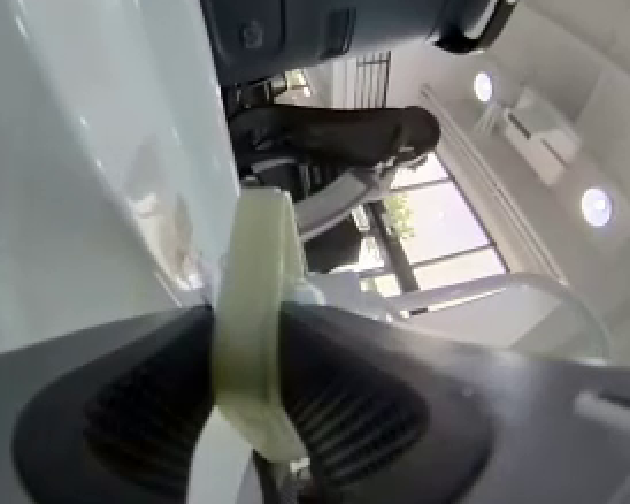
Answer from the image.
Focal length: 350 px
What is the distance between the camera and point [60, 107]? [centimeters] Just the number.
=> 7.5
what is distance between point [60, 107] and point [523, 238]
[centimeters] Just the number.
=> 599.2
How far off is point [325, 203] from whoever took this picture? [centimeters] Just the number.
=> 116.9
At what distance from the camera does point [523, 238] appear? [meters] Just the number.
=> 5.147
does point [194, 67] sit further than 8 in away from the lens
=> No.
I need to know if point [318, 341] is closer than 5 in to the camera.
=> Yes.
